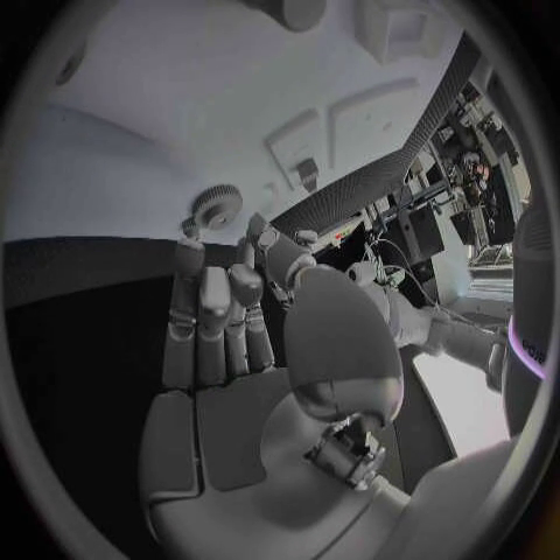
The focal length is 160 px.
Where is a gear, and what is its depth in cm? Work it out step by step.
Position in the image: (216, 207)
Edge pixels: (198, 226), (236, 188)
Span in pixels = sqrt((236 - 198)^2 + (226 - 188)^2) = 54 px
Actual span ≈ 5.6 cm
Distance = focal length * actual span / span in pixels = 160 * 5.6 / 54 = 16.6 cm
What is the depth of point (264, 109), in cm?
9.0
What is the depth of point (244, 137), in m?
0.107
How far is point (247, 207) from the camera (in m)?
0.213
